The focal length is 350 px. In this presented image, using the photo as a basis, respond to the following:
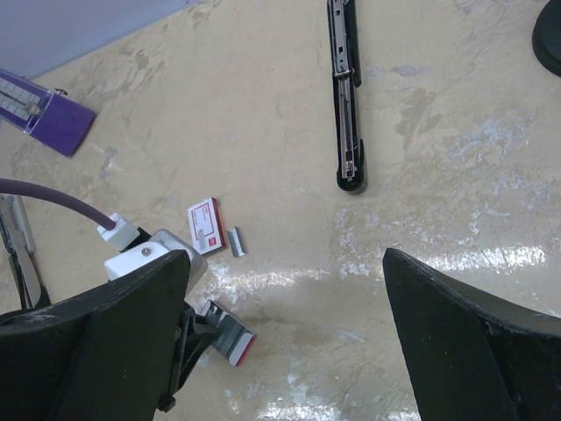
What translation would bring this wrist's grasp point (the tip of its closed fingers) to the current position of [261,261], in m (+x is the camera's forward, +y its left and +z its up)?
(0.245, 0.028, -0.034)

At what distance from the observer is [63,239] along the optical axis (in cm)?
54.7

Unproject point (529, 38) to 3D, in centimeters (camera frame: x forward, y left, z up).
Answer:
(34.4, -24.4, 17.9)

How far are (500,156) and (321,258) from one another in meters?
0.20

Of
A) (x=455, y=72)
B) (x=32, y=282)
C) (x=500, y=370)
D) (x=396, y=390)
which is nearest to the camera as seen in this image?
(x=500, y=370)

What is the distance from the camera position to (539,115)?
32.0cm

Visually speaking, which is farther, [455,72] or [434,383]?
[455,72]

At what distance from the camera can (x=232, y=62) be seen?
1.649 ft

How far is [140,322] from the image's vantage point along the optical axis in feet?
0.33

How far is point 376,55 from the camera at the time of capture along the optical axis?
1.341 ft

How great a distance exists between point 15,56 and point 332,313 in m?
0.85

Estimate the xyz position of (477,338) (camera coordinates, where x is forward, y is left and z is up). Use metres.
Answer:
(0.076, -0.042, -0.027)

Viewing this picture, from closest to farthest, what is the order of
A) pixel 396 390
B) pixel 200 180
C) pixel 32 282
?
pixel 396 390 → pixel 200 180 → pixel 32 282

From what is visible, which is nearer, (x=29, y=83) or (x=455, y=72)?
(x=455, y=72)

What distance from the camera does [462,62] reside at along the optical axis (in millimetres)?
364

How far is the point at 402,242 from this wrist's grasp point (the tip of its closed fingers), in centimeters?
22.2

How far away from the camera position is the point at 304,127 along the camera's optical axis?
1.382 feet

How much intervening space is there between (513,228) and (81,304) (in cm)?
33.4

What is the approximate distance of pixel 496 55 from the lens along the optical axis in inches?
13.85

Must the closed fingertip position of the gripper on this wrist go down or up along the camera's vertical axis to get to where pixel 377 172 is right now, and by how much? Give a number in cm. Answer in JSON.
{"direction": "up", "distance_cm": 6.4}

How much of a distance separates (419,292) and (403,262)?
17 millimetres

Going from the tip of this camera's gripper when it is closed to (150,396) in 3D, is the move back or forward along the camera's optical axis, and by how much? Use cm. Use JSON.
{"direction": "back", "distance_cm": 4.0}

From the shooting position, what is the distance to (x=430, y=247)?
0.33 metres

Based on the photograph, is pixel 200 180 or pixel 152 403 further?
pixel 200 180

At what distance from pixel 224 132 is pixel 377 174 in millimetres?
220

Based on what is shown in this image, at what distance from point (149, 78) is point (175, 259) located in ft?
1.76

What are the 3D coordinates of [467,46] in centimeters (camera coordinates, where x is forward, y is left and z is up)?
(36.6, -19.4, 18.2)
